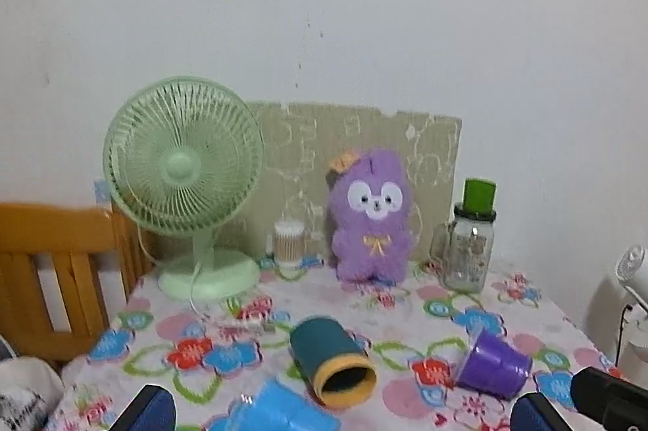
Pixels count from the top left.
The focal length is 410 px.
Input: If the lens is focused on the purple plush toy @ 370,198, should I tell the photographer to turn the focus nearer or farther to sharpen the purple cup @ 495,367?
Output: Nearer
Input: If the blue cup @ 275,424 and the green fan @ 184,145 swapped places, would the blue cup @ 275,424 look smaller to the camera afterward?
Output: Yes
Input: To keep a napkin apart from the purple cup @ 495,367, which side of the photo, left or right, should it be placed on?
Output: Left
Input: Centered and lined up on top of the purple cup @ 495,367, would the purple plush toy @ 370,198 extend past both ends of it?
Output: Yes
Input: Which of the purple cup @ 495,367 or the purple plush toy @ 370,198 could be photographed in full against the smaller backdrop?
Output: The purple cup
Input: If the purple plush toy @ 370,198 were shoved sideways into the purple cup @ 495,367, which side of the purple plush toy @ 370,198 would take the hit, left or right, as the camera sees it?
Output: Right
